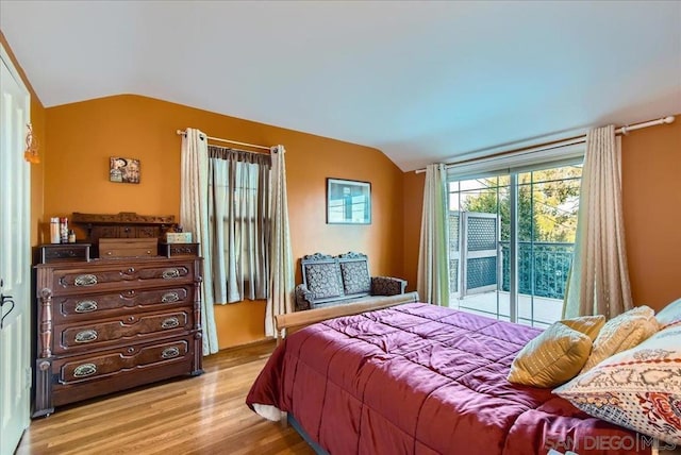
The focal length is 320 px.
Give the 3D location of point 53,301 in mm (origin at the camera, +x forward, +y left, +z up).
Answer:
(2328, 2073, -535)

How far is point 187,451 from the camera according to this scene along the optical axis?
194 centimetres

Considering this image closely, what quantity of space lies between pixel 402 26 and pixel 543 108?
184 centimetres

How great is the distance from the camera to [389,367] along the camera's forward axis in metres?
1.54

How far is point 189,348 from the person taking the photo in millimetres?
2906

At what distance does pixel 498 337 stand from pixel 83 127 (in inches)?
146

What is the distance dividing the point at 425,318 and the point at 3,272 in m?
2.55

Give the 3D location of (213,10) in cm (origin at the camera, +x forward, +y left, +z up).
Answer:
(199, 79, 135)

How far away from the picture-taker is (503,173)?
159 inches

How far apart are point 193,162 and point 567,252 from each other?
4089 mm

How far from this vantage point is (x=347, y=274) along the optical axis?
4340 millimetres

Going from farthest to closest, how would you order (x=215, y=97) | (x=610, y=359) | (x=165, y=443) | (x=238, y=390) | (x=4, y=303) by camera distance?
(x=215, y=97) → (x=238, y=390) → (x=165, y=443) → (x=4, y=303) → (x=610, y=359)

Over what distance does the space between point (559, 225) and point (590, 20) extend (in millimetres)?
2180

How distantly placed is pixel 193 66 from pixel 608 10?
290 centimetres

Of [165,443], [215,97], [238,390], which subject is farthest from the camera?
[215,97]

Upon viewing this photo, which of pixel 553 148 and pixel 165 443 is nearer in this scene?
pixel 165 443

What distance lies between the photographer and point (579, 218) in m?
3.20

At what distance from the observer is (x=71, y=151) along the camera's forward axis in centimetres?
281

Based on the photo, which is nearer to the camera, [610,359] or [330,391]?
[610,359]

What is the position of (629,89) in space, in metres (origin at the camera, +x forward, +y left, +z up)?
(2.65, -2.37, 1.13)

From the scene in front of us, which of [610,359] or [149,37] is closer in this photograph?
[610,359]

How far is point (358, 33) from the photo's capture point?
87.4 inches

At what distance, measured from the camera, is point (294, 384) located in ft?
6.57
